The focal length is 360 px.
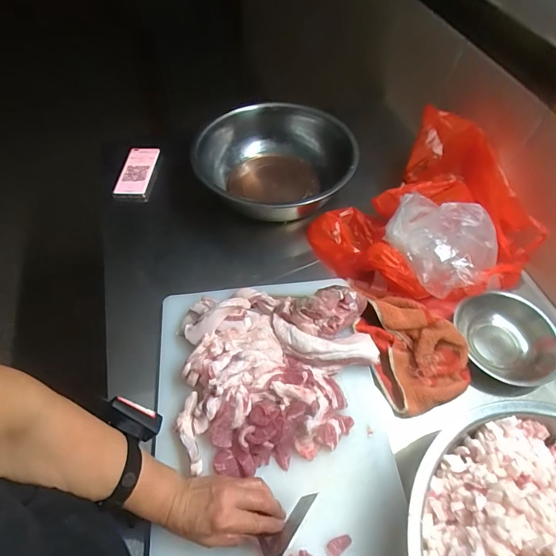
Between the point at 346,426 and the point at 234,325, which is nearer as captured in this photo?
the point at 346,426

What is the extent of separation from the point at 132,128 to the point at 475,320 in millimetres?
782

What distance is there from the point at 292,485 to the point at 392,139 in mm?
1129

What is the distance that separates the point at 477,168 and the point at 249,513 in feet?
2.134

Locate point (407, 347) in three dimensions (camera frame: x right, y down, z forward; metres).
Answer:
(0.203, 0.110, 0.563)

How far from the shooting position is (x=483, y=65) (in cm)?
67.2

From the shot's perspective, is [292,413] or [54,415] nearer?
[54,415]

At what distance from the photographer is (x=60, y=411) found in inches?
13.70

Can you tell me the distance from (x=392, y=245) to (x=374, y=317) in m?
0.120

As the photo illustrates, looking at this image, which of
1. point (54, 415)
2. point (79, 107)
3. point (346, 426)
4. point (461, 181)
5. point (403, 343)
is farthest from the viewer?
point (79, 107)

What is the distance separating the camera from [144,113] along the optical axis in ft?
2.412

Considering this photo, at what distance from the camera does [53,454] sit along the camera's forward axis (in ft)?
1.116

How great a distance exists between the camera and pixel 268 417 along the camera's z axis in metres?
0.496

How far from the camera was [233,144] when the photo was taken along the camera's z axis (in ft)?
2.650

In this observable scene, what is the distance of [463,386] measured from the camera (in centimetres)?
53.7

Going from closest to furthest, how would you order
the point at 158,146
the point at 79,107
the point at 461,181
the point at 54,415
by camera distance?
the point at 54,415 → the point at 461,181 → the point at 79,107 → the point at 158,146

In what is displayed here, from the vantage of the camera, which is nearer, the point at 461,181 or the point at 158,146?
the point at 461,181

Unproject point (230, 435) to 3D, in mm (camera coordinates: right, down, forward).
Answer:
(-66, 219, 498)

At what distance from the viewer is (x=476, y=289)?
1.924ft

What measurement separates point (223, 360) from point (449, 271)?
1.259ft

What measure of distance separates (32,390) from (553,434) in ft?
1.954

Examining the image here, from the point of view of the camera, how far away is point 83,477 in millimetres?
358

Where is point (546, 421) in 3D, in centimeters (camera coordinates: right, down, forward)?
(34.7, 18.6, 46.3)
